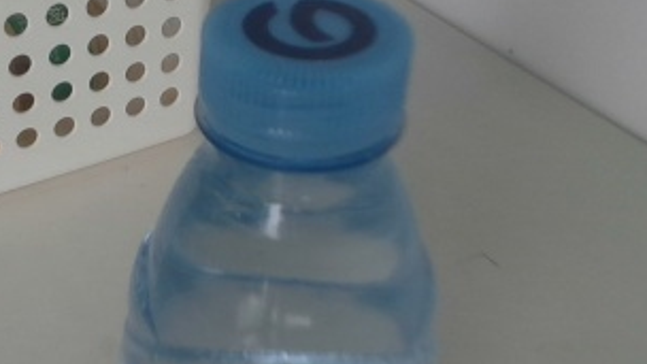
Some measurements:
closest between the spot at pixel column 603, row 11 and the spot at pixel column 18, row 73 = the spot at pixel column 18, row 73
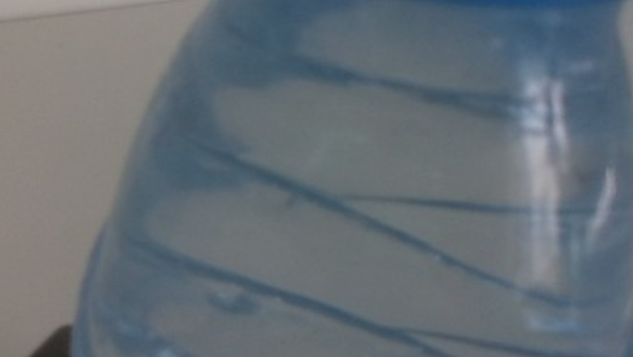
closest between the spot at pixel column 282, row 65 and the bottle @ column 377, row 207 = the bottle @ column 377, row 207
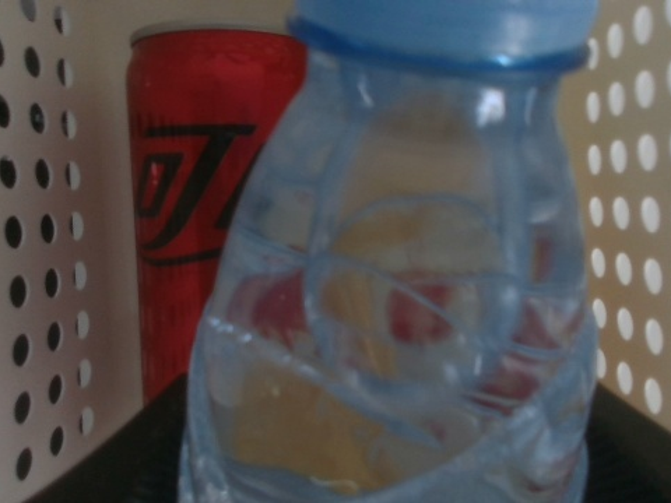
closest between the spot at pixel column 516, row 59 and the spot at pixel column 387, row 481 = the spot at pixel column 387, row 481
